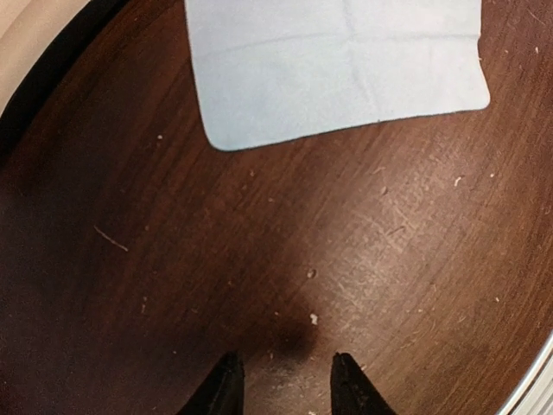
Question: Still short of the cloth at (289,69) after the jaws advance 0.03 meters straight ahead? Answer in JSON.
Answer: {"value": true}

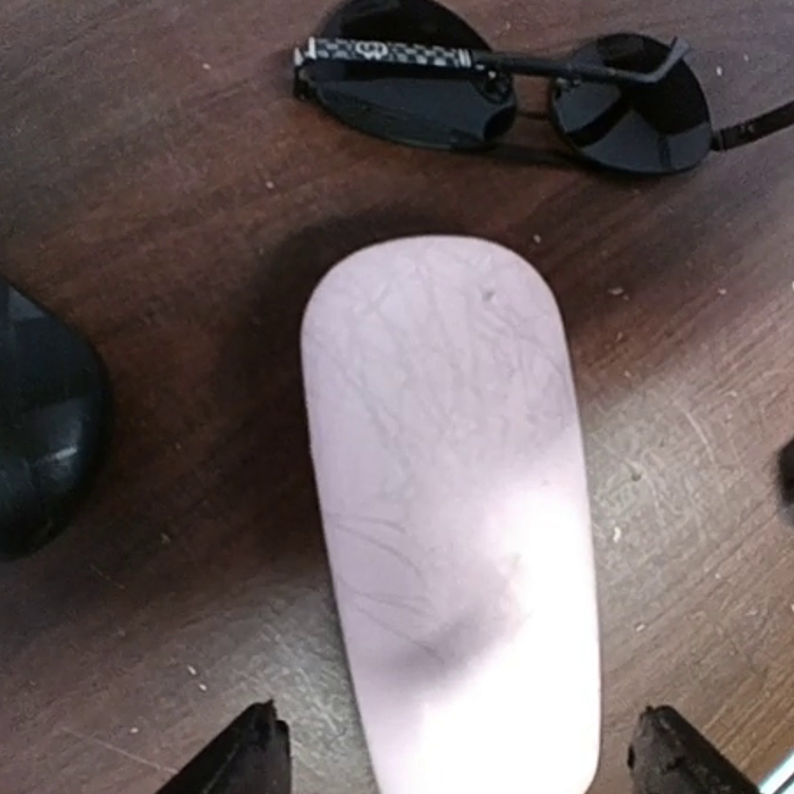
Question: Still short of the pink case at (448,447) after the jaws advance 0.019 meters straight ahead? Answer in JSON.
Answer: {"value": true}

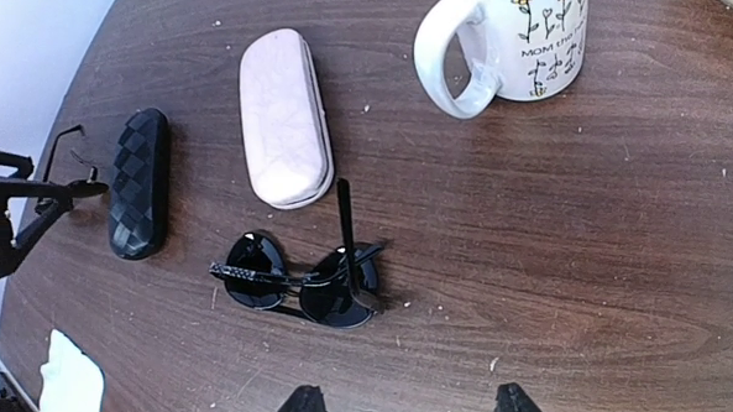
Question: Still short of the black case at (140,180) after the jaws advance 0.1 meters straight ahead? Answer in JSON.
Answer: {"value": true}

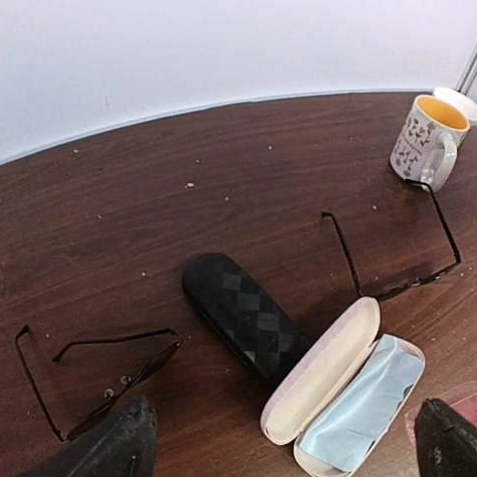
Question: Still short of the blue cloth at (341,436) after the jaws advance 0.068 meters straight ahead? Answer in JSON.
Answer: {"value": true}

